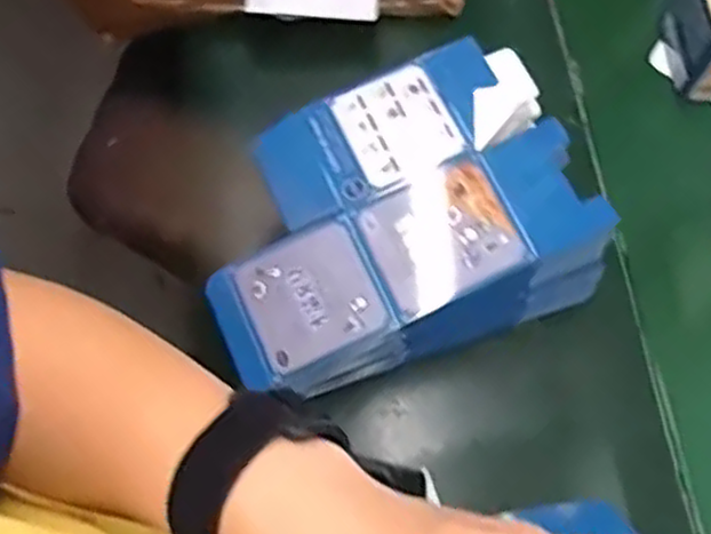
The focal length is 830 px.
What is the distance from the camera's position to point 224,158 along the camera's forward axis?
0.798 m

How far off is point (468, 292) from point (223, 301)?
0.146 m

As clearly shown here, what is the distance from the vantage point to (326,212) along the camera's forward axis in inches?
19.93

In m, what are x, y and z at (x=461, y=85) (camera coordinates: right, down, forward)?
(0.069, -0.118, 0.524)

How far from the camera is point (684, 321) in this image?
658 mm

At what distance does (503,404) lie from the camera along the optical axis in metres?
0.594

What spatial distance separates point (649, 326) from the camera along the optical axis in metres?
0.668

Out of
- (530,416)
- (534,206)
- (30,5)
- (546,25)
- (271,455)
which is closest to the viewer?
(271,455)

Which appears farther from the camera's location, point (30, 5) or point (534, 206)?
point (30, 5)

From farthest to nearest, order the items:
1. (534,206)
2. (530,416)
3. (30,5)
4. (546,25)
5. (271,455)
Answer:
1. (30,5)
2. (546,25)
3. (530,416)
4. (534,206)
5. (271,455)

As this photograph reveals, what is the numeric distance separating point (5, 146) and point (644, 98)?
117.9cm

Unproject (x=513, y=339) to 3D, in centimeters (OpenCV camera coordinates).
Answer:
(11.5, 5.2, 59.6)

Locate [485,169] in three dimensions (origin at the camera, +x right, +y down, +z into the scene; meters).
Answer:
(0.081, -0.061, 0.508)

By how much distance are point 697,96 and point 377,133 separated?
28.5 centimetres

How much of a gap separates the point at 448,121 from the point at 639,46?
0.261 metres

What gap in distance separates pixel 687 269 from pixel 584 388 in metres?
0.157

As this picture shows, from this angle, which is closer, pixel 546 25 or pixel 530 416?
pixel 530 416

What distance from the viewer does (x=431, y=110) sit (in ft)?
1.716

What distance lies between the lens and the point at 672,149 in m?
0.666

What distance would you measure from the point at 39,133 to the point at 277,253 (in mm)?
1135

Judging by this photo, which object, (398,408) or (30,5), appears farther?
(30,5)

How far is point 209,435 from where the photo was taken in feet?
0.896

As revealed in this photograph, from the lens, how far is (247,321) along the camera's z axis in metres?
0.496
